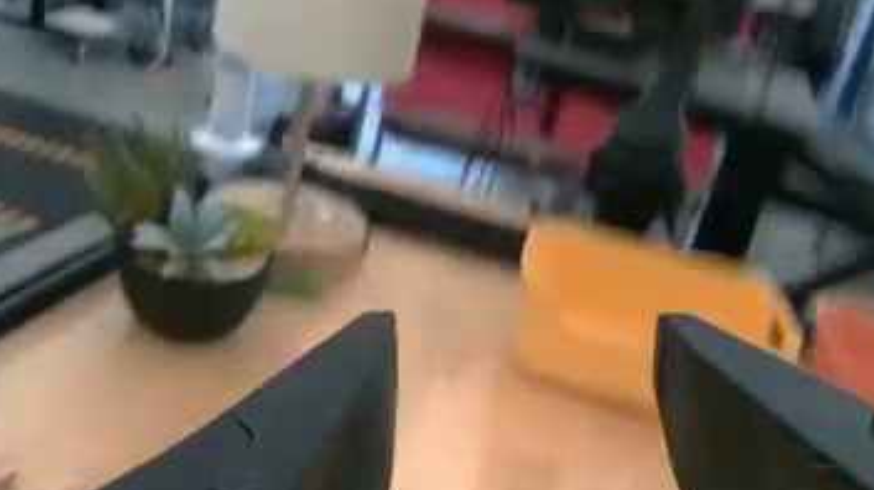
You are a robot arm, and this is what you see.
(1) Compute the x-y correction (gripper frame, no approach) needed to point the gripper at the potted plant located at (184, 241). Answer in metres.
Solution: left by 0.181 metres, down by 0.127 metres
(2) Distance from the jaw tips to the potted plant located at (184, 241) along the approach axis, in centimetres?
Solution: about 34.8 centimetres
